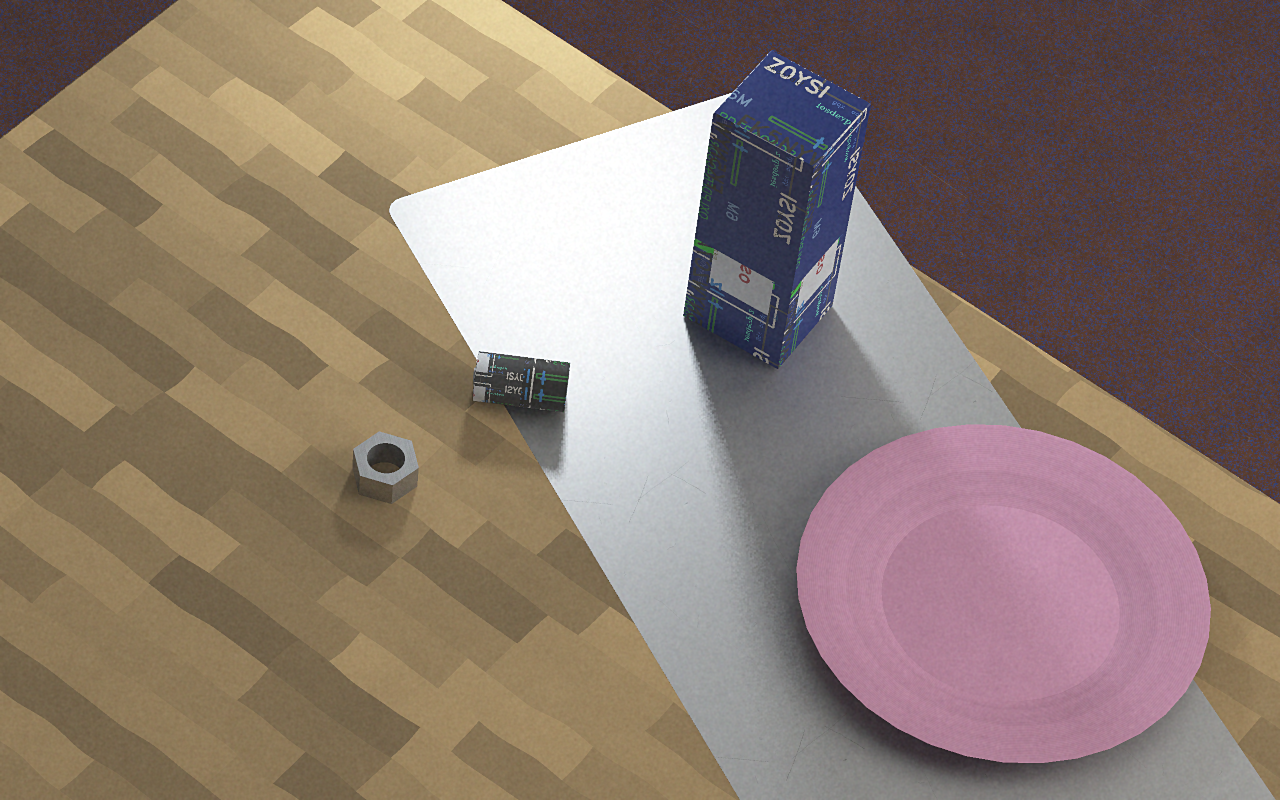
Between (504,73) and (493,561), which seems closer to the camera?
(493,561)

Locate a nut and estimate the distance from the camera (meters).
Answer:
(387, 453), 2.740 meters

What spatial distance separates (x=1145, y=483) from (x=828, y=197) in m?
0.289

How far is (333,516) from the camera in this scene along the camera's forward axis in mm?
2717

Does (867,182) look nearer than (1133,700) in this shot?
No

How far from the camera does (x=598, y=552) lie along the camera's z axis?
271.7 centimetres

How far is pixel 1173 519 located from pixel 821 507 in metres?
0.231

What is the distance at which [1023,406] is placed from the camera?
9.262ft

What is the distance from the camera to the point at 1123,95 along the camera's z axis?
422.2 centimetres

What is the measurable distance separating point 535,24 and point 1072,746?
69.7 cm

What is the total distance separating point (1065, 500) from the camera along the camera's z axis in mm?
2765

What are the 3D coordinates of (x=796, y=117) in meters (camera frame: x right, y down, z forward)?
(0.100, -0.180, 2.690)

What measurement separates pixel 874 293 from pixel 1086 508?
225mm

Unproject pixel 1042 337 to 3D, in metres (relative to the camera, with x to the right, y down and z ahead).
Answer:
(0.382, -0.059, 4.016)

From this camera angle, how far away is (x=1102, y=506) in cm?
276.1

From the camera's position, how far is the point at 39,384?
9.063 feet

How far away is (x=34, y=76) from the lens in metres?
4.111

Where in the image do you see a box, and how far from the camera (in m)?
[775,208], 2.714 m

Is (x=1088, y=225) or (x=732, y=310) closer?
(x=732, y=310)
